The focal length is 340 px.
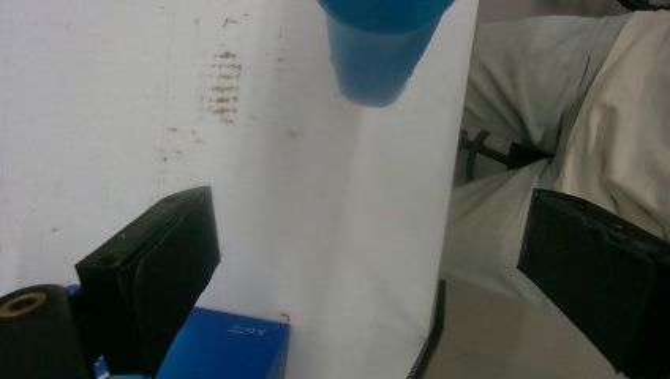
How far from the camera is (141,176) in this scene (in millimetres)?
360

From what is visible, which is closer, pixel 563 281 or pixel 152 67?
pixel 563 281

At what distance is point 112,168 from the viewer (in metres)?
0.36

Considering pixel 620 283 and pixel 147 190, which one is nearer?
pixel 620 283

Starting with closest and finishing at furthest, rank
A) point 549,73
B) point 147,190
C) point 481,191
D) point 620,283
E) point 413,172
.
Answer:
point 620,283 < point 413,172 < point 147,190 < point 549,73 < point 481,191

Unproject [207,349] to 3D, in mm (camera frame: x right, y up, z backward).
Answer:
(-111, -139, -296)

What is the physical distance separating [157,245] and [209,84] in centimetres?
31.8

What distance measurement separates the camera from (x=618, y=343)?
0.07 metres

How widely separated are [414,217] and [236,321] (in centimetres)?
20.9

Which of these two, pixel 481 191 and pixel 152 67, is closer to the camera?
pixel 152 67

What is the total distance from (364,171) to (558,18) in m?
0.36

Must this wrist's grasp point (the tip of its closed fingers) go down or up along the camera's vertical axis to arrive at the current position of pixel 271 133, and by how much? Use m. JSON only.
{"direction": "up", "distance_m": 0.065}

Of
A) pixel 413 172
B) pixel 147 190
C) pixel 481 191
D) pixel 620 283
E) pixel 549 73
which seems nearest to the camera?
pixel 620 283

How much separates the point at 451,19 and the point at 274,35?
174mm

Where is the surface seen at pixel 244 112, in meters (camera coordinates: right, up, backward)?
(-0.093, 0.079, -0.348)

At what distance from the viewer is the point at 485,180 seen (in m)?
0.51

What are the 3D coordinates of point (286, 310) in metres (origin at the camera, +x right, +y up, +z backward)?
(-0.051, -0.125, -0.355)

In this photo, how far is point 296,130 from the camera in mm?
345

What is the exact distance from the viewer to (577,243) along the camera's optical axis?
0.08 meters

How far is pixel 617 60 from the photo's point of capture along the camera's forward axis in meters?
0.40

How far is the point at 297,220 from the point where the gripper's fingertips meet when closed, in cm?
24.2

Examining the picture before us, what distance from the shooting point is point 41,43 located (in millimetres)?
362

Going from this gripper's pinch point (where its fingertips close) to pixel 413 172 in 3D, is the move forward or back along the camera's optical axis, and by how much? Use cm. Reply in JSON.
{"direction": "forward", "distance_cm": 22.5}

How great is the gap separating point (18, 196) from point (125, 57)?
194 mm

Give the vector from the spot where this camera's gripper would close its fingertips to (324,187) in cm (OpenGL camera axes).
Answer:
(-2.1, 1.0, -23.2)

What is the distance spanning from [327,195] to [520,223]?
27.6 centimetres

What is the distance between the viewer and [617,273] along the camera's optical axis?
0.07 meters
